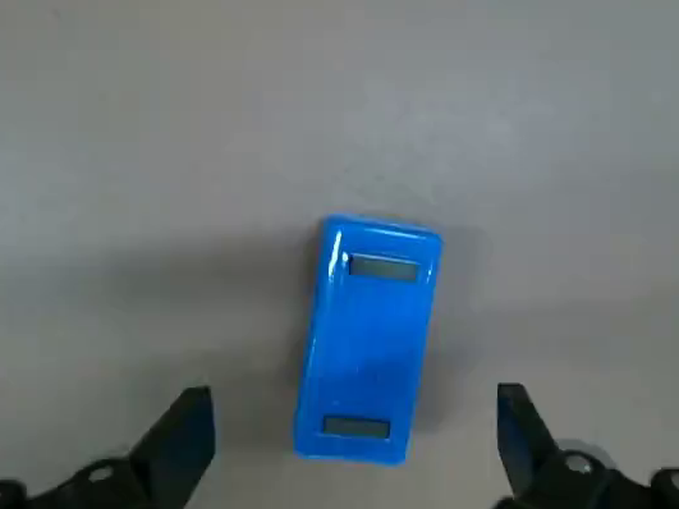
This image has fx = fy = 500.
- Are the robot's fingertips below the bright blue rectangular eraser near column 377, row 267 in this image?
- Yes.
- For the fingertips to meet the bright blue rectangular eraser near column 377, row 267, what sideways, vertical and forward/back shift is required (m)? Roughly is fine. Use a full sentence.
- That's 0.00 meters to the right, 0.03 meters up and 0.06 meters forward.
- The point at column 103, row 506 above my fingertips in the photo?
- No.
